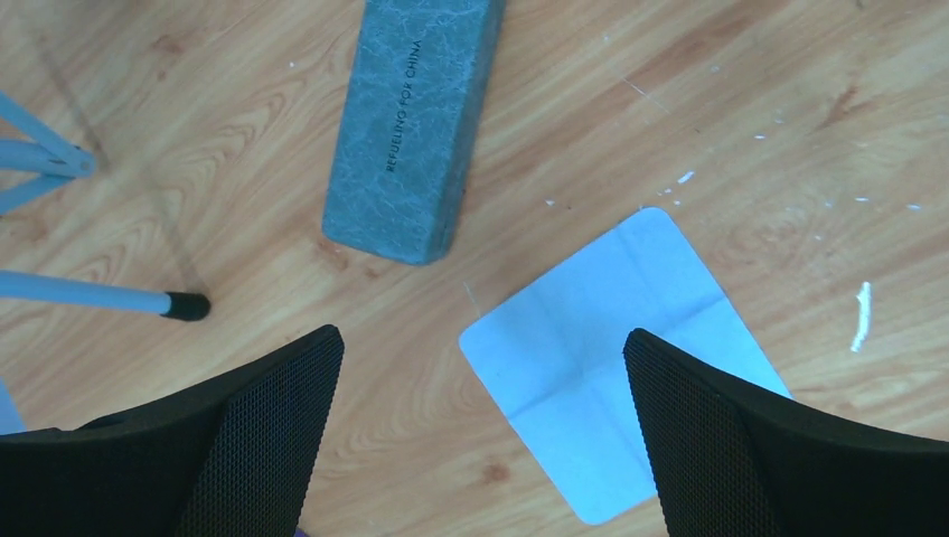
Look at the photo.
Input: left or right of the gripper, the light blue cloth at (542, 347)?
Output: right
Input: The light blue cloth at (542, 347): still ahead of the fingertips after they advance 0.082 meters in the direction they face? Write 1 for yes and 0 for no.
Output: 0
